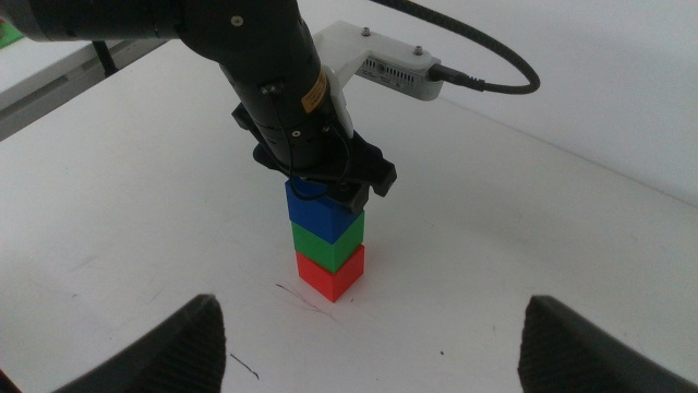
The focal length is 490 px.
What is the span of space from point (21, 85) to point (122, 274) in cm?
40.9

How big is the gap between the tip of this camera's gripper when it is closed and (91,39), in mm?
188

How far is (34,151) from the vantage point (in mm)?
657

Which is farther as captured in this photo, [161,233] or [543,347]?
[161,233]

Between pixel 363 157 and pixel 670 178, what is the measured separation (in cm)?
44.6

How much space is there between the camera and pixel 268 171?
0.631 m

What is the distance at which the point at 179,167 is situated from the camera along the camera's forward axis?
2.087 ft

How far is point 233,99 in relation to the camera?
0.723m

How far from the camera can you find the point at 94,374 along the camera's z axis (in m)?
0.079

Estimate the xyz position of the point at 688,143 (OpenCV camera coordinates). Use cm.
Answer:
(38.5, -6.1, 54.8)

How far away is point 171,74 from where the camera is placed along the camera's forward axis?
2.504ft

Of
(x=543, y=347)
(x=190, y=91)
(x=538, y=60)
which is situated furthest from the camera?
(x=190, y=91)

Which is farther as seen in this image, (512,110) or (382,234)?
(512,110)

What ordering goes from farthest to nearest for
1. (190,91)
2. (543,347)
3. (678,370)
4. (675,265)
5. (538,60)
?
1. (190,91)
2. (538,60)
3. (675,265)
4. (678,370)
5. (543,347)

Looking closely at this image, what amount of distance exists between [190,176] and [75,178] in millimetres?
143

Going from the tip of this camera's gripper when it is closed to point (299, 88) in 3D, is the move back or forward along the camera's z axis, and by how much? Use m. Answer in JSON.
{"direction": "forward", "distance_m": 0.150}

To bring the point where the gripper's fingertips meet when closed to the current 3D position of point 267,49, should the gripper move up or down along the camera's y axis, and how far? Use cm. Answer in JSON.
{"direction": "up", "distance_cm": 10.4}

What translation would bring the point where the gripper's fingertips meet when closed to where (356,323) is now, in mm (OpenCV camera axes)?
(7, 93, 376)

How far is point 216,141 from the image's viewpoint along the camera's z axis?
0.668m

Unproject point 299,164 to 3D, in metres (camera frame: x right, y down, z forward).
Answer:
(-0.029, -0.023, 0.335)

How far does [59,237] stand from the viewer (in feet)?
1.858

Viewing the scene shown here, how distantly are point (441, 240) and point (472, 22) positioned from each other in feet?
0.915

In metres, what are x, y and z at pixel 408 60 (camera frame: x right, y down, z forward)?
(0.045, -0.094, 0.334)

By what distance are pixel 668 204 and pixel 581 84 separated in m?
0.179

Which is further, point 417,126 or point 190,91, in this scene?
point 190,91

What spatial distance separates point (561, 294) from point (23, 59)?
2.745 feet

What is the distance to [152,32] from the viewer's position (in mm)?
222
